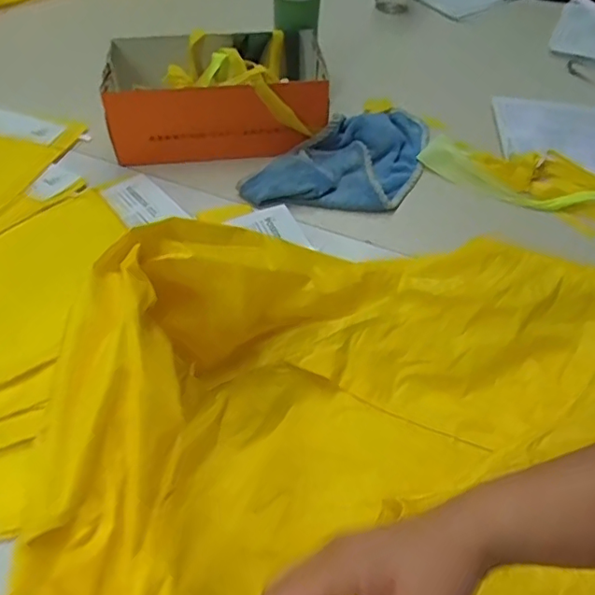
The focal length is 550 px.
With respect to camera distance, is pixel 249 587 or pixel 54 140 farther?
pixel 54 140

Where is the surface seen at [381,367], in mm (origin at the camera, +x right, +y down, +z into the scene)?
(85, 71, 552)

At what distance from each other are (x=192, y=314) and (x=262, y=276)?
0.234ft

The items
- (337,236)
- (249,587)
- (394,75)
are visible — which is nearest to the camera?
(249,587)

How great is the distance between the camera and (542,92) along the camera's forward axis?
1164 millimetres

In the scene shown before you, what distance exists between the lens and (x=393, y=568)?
273 mm

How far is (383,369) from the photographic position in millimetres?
552

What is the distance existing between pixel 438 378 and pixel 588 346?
0.563ft

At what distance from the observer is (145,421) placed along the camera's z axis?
0.322 m

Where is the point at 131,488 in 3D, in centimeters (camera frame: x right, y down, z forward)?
(-9.3, 10.7, 30.3)

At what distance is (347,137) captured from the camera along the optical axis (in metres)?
0.787

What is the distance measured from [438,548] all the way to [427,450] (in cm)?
24.2

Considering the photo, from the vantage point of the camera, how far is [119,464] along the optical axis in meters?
0.305

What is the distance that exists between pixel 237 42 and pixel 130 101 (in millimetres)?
205

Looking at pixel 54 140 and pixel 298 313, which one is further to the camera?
pixel 54 140

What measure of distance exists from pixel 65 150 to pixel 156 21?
50.8 centimetres

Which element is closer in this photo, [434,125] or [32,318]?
[32,318]

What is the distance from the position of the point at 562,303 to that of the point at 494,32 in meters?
0.747

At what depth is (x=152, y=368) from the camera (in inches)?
13.51

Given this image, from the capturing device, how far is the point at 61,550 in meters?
0.271

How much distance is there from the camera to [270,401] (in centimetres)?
52.5

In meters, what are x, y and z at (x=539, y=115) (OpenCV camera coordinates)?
(0.379, -0.285, 0.866)

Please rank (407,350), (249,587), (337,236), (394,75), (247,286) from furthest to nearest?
(394,75)
(337,236)
(407,350)
(247,286)
(249,587)
